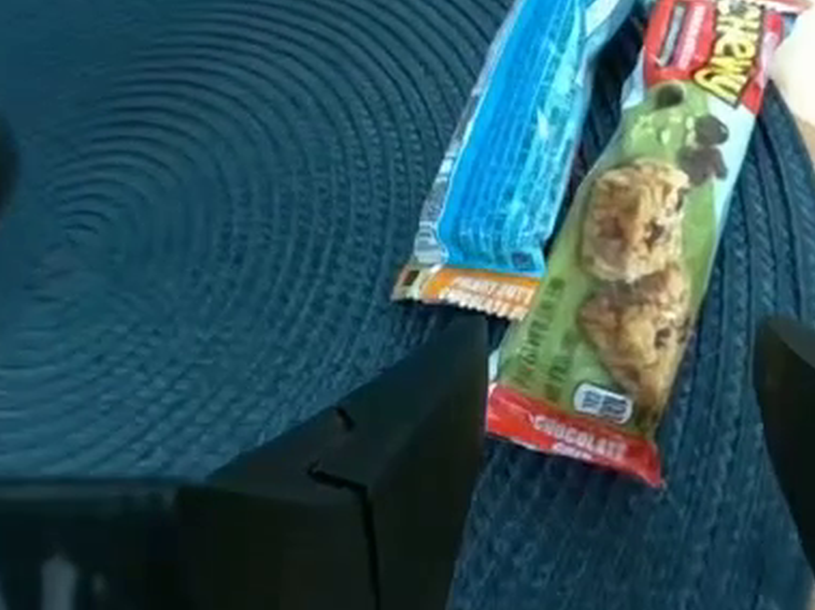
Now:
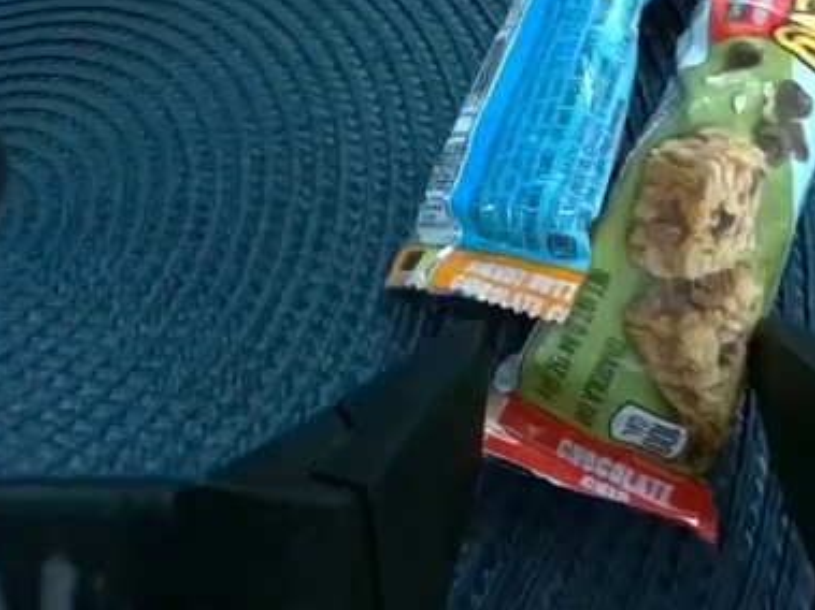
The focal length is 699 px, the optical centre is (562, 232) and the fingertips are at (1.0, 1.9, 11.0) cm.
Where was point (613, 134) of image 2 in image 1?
[563, 168]
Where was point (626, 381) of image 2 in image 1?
[582, 364]
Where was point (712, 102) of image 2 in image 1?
[644, 136]
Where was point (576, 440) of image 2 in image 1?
[548, 415]
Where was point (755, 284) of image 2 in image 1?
[684, 281]
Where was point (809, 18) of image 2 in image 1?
[725, 60]
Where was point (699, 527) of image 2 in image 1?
[647, 476]
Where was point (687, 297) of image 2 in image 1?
[628, 295]
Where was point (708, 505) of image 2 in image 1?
[654, 459]
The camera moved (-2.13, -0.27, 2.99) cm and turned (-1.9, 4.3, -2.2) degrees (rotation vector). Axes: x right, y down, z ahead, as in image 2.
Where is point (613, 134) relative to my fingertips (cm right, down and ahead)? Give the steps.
Match in image 1: (563, 168)
Lens distortion: small
Without the rotation = (563, 168) rotated by (1.9, -4.3, 2.2) degrees = (513, 143)
Shift in x = 513 − 613 = -100 px
Pixels from centre = 513 − 562 = -49 px
Depth = (focal length × move right − pixels from centre × move ahead) ÷ shift = (699 × (-2.13) − (-49) × 2.99) ÷ (-100) = (-1488.87 − (-146.51)) ÷ (-100) = -1342.36 ÷ (-100) = 13.4 cm
Right of the camera = (x − centre x) × depth ÷ focal length = (613 − 562) × 13.4 ÷ 699 = 1.0 cm
Down from the camera = (y − centre y) × depth ÷ focal length = (134 − 232) × 13.4 ÷ 699 = -1.9 cm
From the fingertips = (right, down, depth) − fingertips = (1.0, -1.9, 13.4) − (1.0, 1.9, 11.0) = (0.0, -3.8, 2.4) cm
Is that point where the fingertips would close? no
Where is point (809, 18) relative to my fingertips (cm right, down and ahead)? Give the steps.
Match in image 1: (725, 60)
Lens distortion: small
Without the rotation = (725, 60) rotated by (1.9, -4.3, 2.2) degrees = (679, 43)
Shift in x = 679 − 809 = -130 px
Pixels from centre = 679 − 562 = 117 px
Depth = (focal length × move right − pixels from centre × move ahead) ÷ shift = (699 × (-2.13) − 117 × 2.99) ÷ (-130) = (-1488.87 − 349.83) ÷ (-130) = -1838.7 ÷ (-130) = 14.1 cm
Right of the camera = (x − centre x) × depth ÷ focal length = (809 − 562) × 14.1 ÷ 699 = 5.0 cm
Down from the camera = (y − centre y) × depth ÷ focal length = (18 − 232) × 14.1 ÷ 699 = -4.3 cm
From the fingertips = (right, down, depth) − fingertips = (5.0, -4.3, 14.1) − (1.0, 1.9, 11.0) = (4.0, -6.2, 3.1) cm
Is that point where the fingertips would close? no
